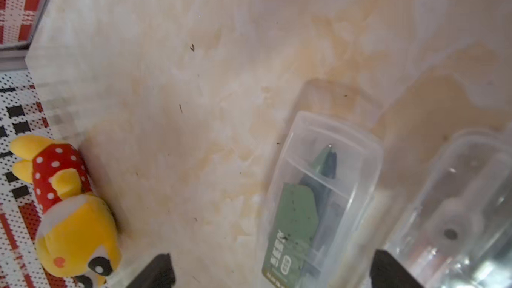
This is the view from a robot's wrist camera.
> Say how far the tool tip is from the yellow plush toy.
32.0 centimetres away.
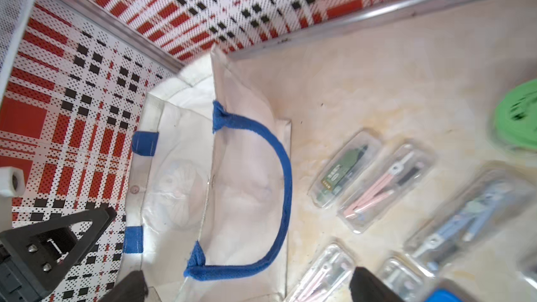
> Say how far the tool tip is from the blue strap seen at column 145, row 138.
31.3 centimetres away.
